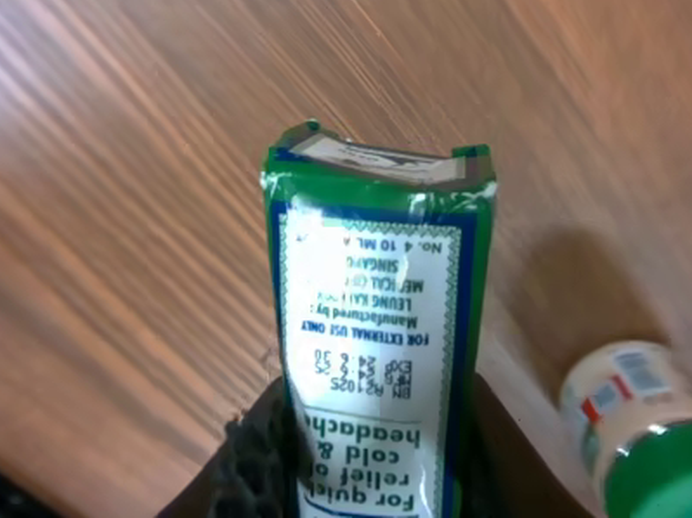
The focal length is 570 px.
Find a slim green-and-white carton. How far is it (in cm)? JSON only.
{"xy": [378, 310], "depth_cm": 7.3}
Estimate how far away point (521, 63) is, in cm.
23.4
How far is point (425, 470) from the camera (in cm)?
7.9
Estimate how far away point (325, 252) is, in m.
0.072
